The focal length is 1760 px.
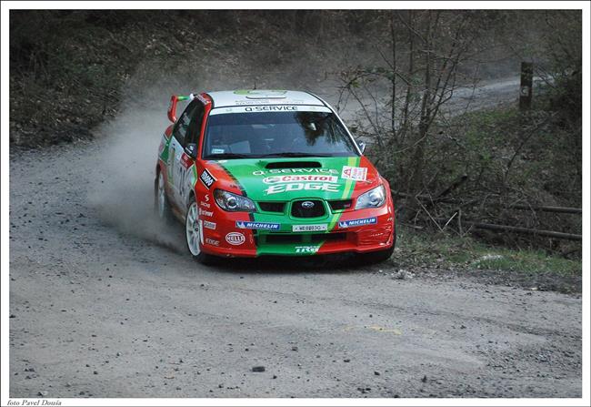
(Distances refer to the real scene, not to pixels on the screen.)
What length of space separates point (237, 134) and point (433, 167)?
7.06m

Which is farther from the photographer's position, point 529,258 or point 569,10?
point 569,10

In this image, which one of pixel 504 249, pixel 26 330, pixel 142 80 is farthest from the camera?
pixel 142 80

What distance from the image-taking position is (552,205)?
29853 mm

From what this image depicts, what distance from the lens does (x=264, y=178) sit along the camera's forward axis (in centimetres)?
1859

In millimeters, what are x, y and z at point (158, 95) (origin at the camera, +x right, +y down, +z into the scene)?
(-3529, -2790, 45445)

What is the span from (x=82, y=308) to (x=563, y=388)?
202 inches

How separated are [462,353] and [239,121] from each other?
308 inches

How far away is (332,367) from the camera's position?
12608mm

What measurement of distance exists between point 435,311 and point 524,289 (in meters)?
2.21

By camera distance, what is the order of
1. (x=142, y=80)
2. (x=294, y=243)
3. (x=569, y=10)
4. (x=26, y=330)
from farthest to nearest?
(x=142, y=80), (x=569, y=10), (x=294, y=243), (x=26, y=330)

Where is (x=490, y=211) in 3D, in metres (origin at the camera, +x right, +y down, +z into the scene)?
(2.93, 0.12, 26.47)

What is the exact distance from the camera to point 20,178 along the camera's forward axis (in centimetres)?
3011

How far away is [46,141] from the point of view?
3577 centimetres

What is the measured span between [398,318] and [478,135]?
48.3 feet

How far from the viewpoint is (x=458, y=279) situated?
18178 millimetres

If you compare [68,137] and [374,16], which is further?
[374,16]

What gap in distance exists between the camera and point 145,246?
68.7ft

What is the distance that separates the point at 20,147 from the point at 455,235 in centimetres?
1284

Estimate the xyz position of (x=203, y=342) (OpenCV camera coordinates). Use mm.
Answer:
(-718, 1083, 13718)

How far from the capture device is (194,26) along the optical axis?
53.9m

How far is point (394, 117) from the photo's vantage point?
26.2 metres

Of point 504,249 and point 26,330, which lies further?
point 504,249
